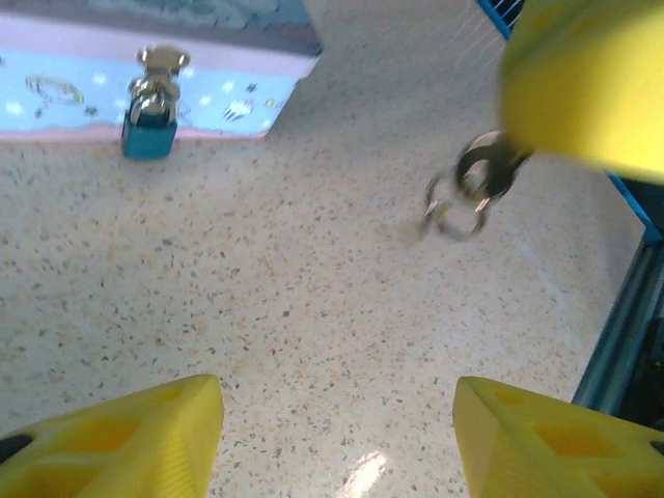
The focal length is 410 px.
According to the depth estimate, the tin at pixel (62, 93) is 0.18 m from the camera.
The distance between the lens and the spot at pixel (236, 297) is 0.22 m.
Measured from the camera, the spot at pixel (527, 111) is 0.07 m away.
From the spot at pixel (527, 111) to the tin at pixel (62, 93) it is 0.19 m.
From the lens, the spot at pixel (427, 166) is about 0.36 m away.
